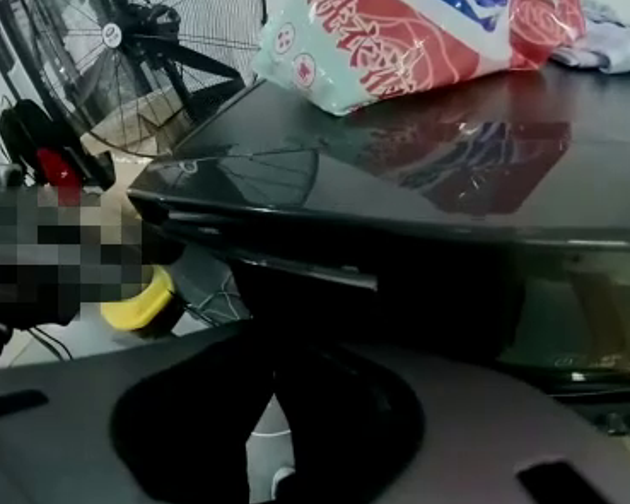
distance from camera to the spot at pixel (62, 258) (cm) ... 11.1
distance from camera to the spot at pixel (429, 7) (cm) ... 9.9
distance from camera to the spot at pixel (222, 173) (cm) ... 13.8
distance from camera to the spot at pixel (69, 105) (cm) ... 145.4
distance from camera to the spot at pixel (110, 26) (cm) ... 35.5
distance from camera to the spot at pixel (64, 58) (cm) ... 107.6
